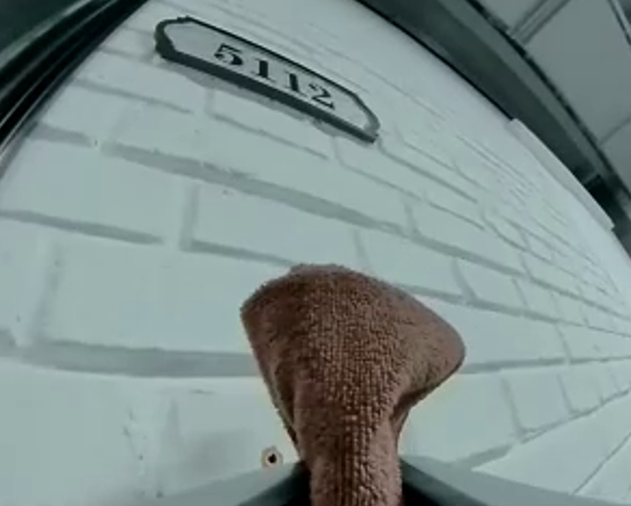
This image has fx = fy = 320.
Input: Report the depth value at the spot at pixel 348,327.
Output: Approx. 8.9 centimeters
Input: Where along the depth axis is the number plate at 269,78, counting from the camera?
Output: Approx. 32.9 centimeters
Input: distance from camera to the brown cloth at 344,347?
Output: Approx. 8.6 centimeters
